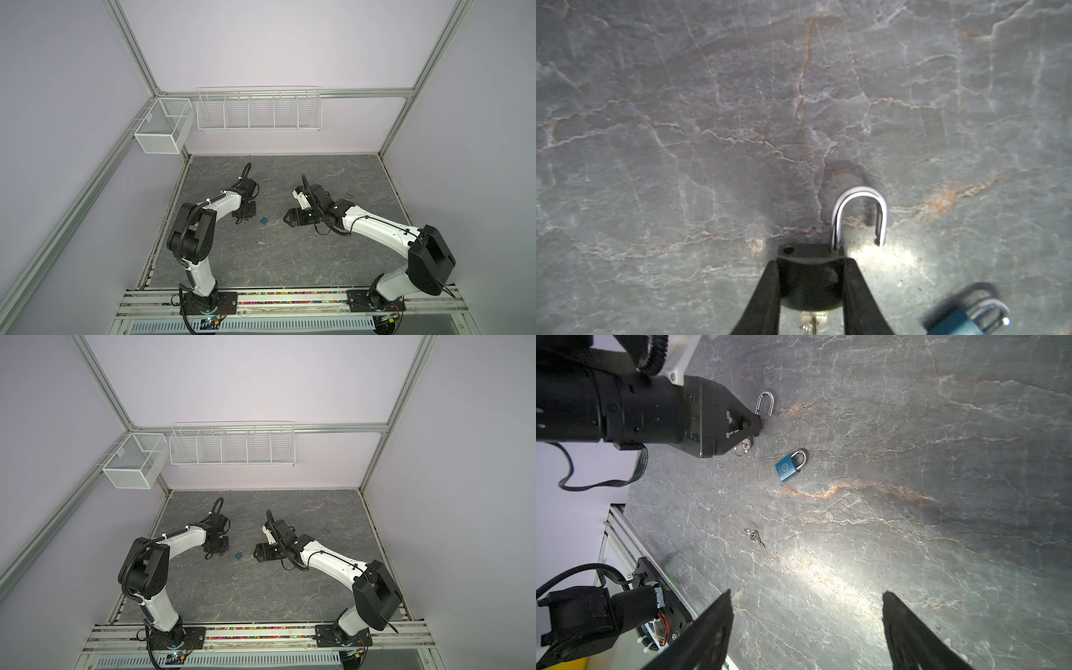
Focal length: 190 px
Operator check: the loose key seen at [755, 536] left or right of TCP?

left

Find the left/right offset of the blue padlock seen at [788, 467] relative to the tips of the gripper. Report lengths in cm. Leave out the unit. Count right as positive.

-2.0

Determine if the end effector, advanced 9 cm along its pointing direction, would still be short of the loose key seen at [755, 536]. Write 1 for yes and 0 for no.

1

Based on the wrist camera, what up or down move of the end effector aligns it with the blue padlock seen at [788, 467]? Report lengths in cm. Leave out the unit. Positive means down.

-1.3

